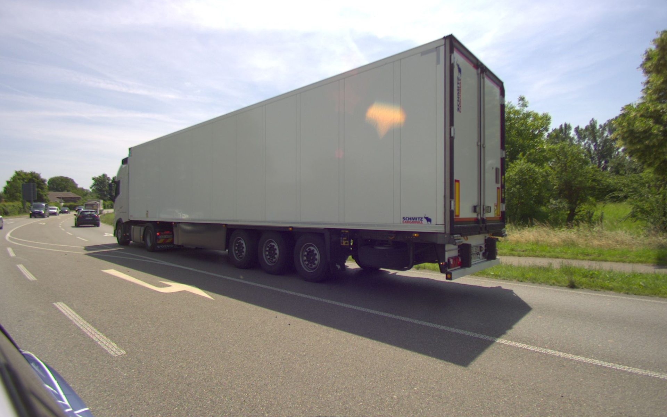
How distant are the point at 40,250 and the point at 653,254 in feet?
67.6

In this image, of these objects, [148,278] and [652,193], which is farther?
[652,193]

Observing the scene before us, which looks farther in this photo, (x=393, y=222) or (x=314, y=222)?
(x=314, y=222)

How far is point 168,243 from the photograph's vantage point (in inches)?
466

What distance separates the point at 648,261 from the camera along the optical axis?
31.4 feet

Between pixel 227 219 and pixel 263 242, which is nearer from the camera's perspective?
pixel 263 242

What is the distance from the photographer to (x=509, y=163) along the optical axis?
15.0 ft

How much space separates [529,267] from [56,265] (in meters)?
12.5

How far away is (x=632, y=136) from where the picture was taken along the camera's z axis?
10.6 metres

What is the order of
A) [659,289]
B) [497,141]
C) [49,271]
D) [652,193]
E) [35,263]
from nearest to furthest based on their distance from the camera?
[497,141] → [659,289] → [49,271] → [35,263] → [652,193]

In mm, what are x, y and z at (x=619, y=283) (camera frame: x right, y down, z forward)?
(5472, 1385, 6520)

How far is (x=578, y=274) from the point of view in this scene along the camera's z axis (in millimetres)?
7796

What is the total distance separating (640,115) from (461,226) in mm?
10042

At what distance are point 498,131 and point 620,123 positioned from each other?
9.43 metres

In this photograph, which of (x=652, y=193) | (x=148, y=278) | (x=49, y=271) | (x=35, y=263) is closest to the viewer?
(x=49, y=271)

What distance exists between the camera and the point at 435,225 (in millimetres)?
5235

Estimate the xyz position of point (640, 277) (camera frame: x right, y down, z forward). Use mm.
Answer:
(6054, 1324, 6733)

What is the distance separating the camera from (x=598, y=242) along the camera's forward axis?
11.6m

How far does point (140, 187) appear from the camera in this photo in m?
13.1

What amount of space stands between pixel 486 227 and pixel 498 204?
1.12ft

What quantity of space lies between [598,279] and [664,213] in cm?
1282

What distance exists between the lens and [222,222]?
30.6ft

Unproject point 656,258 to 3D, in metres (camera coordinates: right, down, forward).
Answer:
(9.03, 1.37, 9.55)
